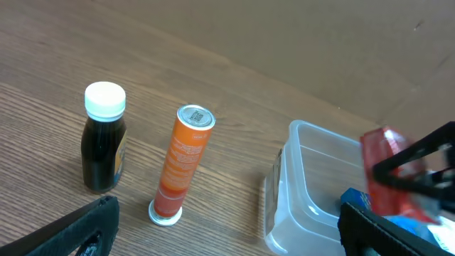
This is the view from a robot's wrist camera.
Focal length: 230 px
Prompt: the orange tube, width
No need to be exact.
Response: 3cm

Prompt: Tell me the distance from the viewpoint to the dark bottle. No need to be exact.
Response: 19cm

